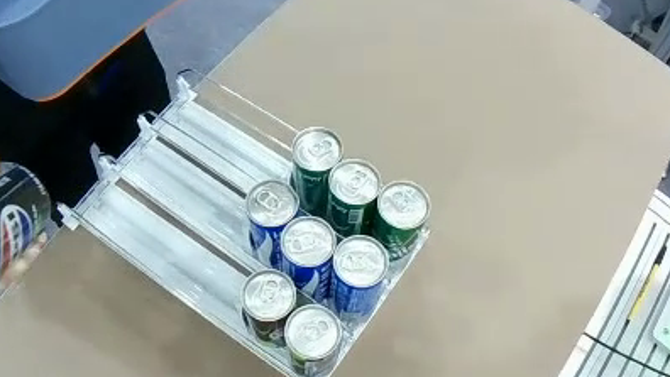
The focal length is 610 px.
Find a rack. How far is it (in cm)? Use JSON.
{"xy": [164, 207], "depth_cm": 73.1}
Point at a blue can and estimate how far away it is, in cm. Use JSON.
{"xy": [361, 266], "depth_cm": 56.1}
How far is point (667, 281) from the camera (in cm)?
84.9
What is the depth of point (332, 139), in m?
0.610
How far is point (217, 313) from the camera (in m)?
0.686
